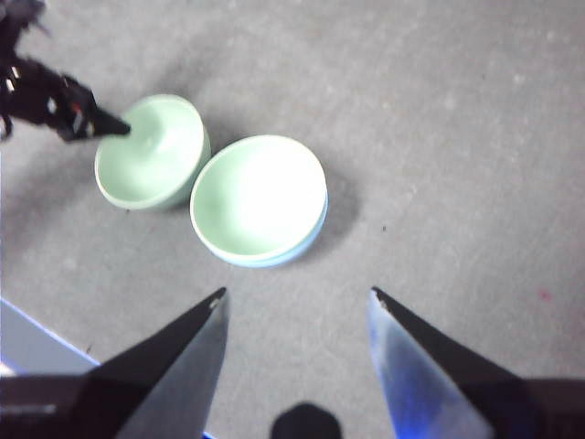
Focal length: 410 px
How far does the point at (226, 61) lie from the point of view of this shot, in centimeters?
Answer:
57.9 cm.
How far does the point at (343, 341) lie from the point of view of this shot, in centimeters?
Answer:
39.7 cm.
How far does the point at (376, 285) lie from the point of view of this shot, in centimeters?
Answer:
41.4 cm.
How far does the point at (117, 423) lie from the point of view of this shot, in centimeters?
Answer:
6.4 cm.
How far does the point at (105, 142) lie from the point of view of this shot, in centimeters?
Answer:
46.5 cm.
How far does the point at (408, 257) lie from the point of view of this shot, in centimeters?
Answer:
42.1 cm.
